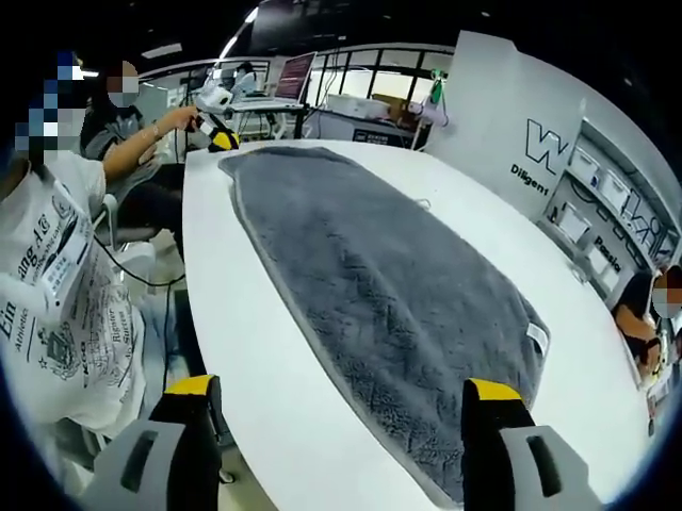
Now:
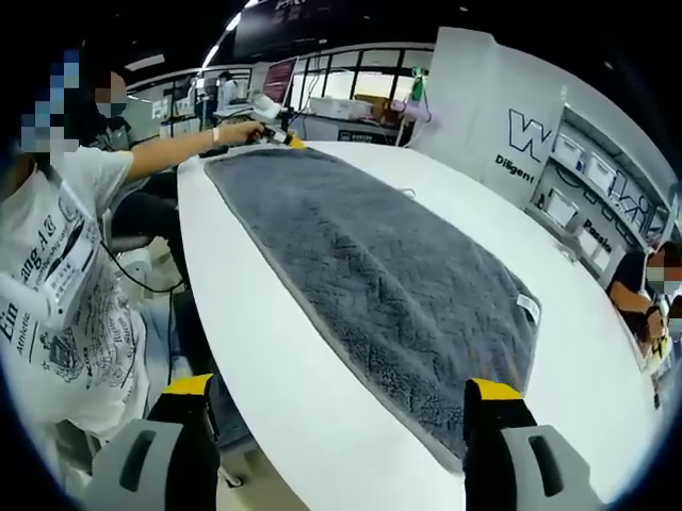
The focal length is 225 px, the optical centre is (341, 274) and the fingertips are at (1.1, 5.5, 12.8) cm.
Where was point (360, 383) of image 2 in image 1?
[360, 421]
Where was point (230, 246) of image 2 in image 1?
[233, 256]
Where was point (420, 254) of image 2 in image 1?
[432, 277]
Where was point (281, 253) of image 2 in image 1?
[286, 270]
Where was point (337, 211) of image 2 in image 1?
[348, 222]
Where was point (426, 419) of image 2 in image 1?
[423, 460]
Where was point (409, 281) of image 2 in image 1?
[419, 308]
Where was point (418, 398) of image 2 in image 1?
[417, 440]
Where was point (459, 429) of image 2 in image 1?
[454, 470]
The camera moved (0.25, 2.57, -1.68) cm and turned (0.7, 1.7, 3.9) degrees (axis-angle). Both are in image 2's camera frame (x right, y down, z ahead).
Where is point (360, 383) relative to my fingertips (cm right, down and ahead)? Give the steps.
Match in image 1: (360, 421)
Lens distortion: too large to triangulate
Depth ≈ 15.9 cm
Right of the camera ≈ 1.5 cm
Down from the camera ≈ 8.5 cm
Offset = (right, down, depth) - fingertips = (1.5, 8.5, 15.9) - (1.1, 5.5, 12.8) = (0.4, 3.0, 3.1) cm
Between the fingers? no
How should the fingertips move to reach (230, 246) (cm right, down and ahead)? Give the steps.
Match in image 1: (233, 256)
Lens distortion: too large to triangulate
Depth ≈ 25.0 cm
Right of the camera ≈ -13.6 cm
Down from the camera ≈ -3.4 cm
Offset = (right, down, depth) - fingertips = (-13.6, -3.4, 25.0) - (1.1, 5.5, 12.8) = (-14.7, -8.9, 12.2) cm
Between the fingers? no
